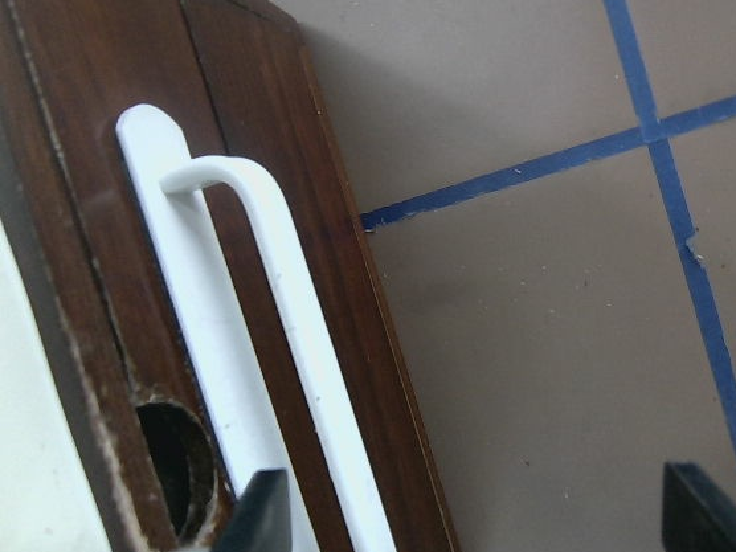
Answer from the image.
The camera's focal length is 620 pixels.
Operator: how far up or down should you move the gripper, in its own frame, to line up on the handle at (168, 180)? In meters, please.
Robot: up by 0.077 metres
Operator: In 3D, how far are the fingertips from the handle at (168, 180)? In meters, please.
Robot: 0.117 metres
